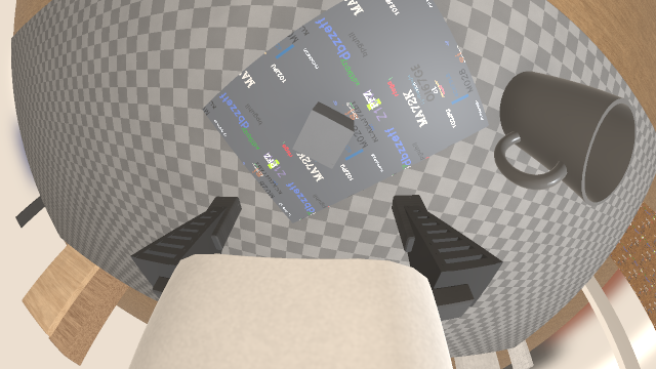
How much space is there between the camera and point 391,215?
0.234 m

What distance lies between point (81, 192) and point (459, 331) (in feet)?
2.627

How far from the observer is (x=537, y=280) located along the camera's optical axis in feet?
0.912

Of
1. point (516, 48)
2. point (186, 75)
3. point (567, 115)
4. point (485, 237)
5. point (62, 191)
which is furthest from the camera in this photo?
point (62, 191)

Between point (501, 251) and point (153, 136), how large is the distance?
17.77 inches

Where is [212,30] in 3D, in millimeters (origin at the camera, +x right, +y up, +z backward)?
(-99, 133, -158)

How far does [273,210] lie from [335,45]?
172 mm

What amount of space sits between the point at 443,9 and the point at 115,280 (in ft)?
5.978

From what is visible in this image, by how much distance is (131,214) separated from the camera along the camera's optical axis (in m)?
0.286

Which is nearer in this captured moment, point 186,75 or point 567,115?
point 567,115

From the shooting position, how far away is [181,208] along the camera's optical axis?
0.262 meters

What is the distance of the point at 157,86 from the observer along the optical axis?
7.30 inches

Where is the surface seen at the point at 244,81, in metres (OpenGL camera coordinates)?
(-0.062, 0.076, -0.158)

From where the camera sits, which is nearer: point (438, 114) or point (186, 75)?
point (438, 114)

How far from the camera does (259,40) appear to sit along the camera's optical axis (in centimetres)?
16.3

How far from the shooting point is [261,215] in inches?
9.87

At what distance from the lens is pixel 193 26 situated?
6.13 inches
